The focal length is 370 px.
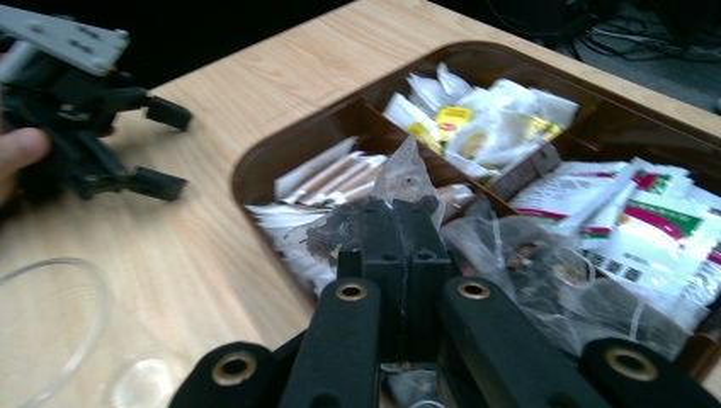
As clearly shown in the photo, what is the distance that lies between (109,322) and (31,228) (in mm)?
138

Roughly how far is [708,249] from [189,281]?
1.030ft

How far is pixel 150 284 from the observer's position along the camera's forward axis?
0.266 m

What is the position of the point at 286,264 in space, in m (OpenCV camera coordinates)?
(-0.040, 0.033, 0.200)

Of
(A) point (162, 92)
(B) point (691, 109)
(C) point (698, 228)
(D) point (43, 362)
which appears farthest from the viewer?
(A) point (162, 92)

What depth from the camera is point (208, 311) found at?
0.819ft

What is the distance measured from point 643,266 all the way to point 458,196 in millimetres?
105

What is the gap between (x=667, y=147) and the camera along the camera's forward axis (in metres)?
0.246

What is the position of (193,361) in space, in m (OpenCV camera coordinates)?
(-0.104, 0.098, 0.229)

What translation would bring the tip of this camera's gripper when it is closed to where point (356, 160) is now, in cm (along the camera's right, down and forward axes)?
(-1.2, -3.9, 16.3)

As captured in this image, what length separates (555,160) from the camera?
0.285 m

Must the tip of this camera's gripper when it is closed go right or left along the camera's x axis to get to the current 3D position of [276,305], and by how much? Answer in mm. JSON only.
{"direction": "left", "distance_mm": 65}

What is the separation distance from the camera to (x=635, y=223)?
213mm

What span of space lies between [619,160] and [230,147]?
0.329m

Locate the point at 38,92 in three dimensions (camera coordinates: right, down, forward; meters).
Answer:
(-0.223, -0.077, 0.254)

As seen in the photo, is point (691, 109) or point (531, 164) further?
point (691, 109)

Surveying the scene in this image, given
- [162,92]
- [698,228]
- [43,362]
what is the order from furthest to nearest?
1. [162,92]
2. [43,362]
3. [698,228]

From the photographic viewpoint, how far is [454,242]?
20.1cm

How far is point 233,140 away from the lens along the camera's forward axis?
362 mm

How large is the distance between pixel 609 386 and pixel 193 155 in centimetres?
36.6

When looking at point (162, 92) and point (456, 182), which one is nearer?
point (456, 182)

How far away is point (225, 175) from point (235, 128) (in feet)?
0.220

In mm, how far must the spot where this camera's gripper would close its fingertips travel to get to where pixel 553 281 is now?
120

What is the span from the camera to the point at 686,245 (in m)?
0.195

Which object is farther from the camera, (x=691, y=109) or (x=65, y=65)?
(x=691, y=109)

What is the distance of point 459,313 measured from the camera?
2.52 inches

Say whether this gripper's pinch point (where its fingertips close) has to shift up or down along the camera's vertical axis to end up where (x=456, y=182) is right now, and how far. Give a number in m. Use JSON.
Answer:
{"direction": "up", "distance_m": 0.020}
